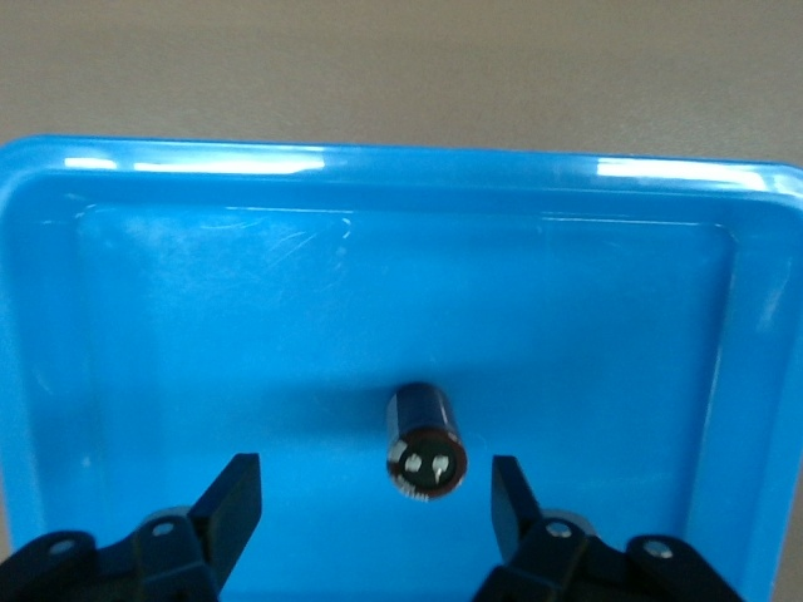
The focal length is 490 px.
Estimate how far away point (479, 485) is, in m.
0.237
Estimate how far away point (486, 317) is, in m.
0.219
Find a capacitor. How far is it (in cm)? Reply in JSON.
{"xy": [428, 460], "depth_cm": 17.6}
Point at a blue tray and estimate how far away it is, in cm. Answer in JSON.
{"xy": [210, 301], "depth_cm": 21.1}
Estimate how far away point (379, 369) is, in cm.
22.2
